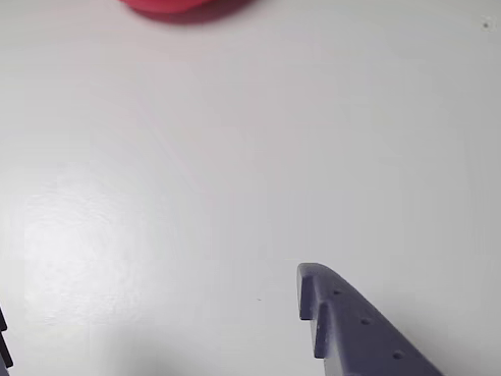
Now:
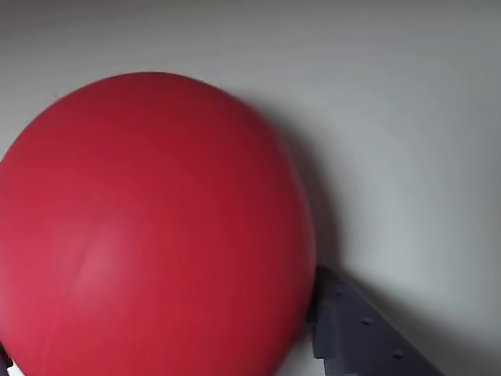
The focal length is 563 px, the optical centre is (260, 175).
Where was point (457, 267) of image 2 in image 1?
[348, 23]
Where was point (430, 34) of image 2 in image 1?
out of view
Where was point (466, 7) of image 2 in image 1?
out of view
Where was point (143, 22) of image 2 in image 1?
out of view
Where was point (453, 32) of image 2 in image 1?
out of view
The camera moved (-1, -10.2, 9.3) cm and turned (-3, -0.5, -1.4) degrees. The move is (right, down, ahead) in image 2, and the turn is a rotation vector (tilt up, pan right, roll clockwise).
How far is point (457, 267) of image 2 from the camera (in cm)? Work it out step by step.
Same point in image 1: (348, 23)
Lens distortion: too large to triangulate
Estimated depth ≈ 13.7 cm
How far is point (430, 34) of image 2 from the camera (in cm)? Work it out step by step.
Same point in image 1: out of view, so can't triangulate
Estimated depth ≈ 16.1 cm
